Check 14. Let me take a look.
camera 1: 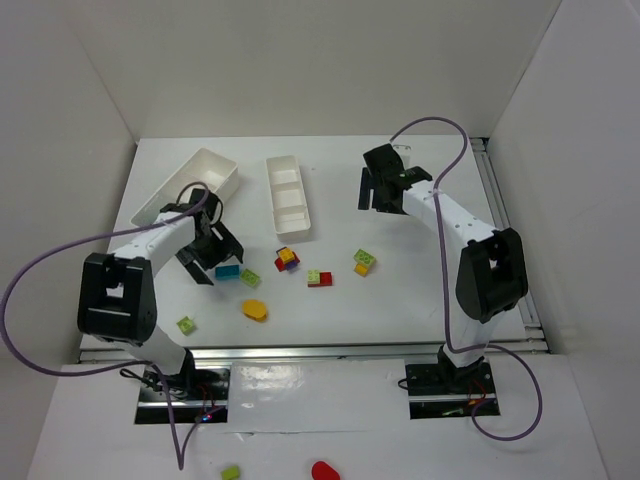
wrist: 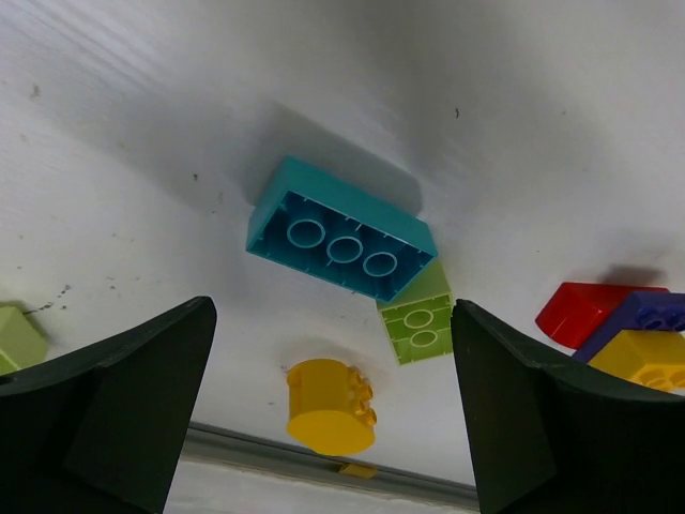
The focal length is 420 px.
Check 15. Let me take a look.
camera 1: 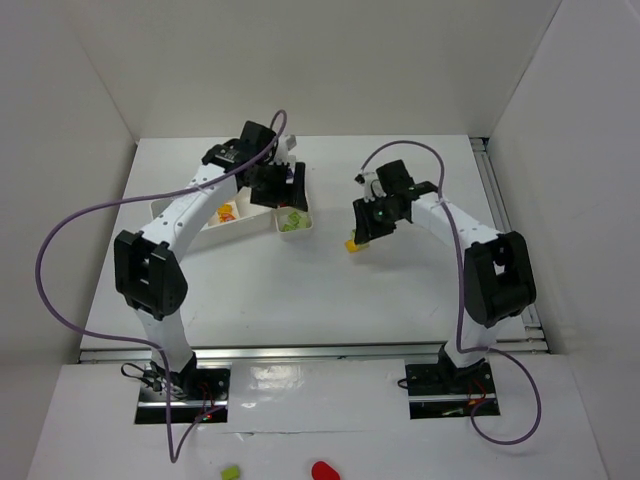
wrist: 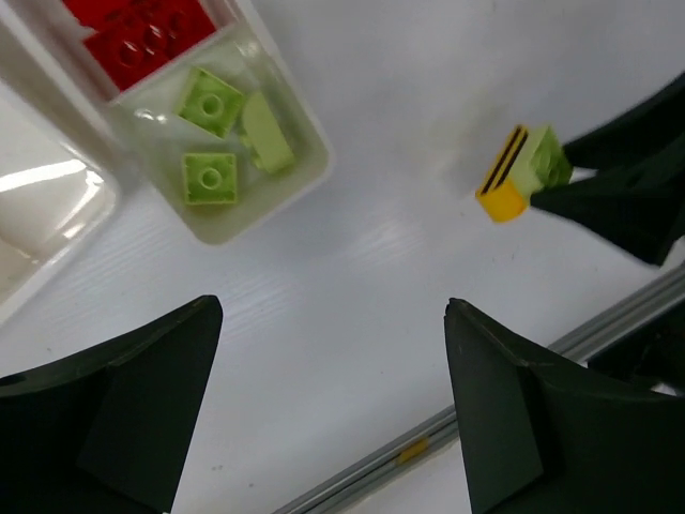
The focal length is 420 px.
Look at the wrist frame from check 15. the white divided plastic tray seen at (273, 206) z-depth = 249 mm
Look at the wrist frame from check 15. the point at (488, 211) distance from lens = 291 mm
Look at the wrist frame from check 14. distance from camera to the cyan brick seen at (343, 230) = 148 mm
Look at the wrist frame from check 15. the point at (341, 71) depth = 291 mm
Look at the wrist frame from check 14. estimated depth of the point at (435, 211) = 171 mm
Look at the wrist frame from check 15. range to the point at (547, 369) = 83 mm
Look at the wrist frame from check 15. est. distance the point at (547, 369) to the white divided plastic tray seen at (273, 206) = 193 mm
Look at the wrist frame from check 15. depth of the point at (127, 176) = 266 mm
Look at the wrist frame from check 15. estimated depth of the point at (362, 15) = 284 mm
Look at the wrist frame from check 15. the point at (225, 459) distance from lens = 365 mm
